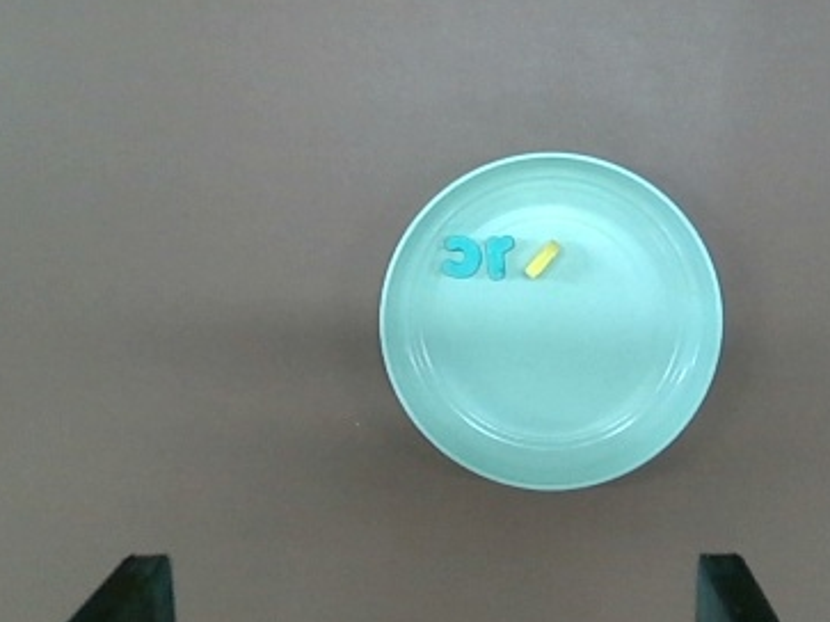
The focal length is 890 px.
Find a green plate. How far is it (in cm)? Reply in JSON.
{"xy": [556, 378], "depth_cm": 53.3}
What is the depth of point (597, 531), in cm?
54.7
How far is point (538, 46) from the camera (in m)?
0.526
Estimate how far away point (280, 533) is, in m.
0.554
